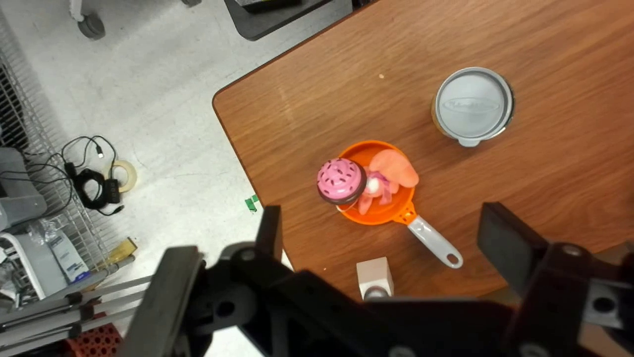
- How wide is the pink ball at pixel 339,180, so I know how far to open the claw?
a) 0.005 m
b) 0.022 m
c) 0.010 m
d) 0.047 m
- d
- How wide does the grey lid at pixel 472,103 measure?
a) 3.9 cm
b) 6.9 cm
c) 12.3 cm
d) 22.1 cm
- b
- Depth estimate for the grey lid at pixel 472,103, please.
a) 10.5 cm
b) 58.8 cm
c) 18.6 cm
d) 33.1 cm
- d
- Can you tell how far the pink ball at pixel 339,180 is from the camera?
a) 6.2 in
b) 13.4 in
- b
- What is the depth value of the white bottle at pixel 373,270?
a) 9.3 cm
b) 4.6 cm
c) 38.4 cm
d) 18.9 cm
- c
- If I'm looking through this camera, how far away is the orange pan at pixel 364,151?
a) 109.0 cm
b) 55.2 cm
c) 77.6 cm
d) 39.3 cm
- d
